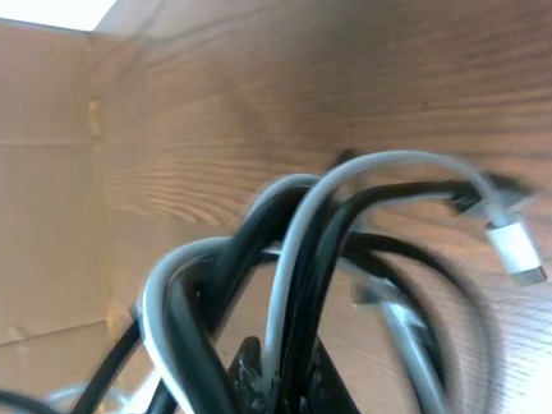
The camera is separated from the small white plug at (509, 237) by 210 millimetres.
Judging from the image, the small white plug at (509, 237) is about 31 millimetres long.
